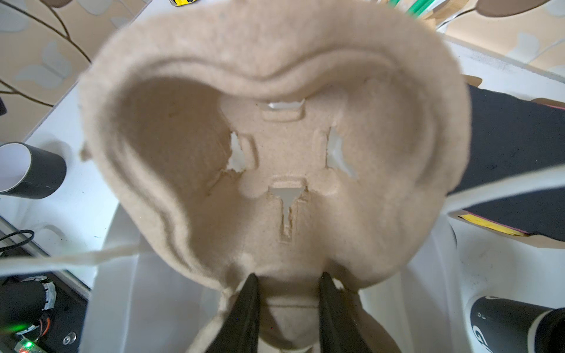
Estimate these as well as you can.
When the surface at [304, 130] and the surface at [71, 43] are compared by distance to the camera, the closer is the surface at [304, 130].
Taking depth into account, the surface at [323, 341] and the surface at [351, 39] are 9.8 centimetres apart.
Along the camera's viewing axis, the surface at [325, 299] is 7.8 centimetres out.
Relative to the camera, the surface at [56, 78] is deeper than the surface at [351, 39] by 40.3 centimetres.
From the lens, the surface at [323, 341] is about 8.0 centimetres away.
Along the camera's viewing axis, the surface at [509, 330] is 22.0 centimetres out.
